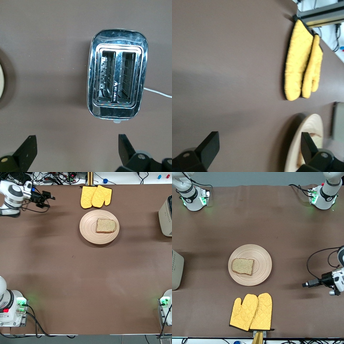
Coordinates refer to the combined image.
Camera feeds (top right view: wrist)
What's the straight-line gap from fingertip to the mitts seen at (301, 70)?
The distance from the fingertips to the mitts seen at (301, 70) is 319 mm.
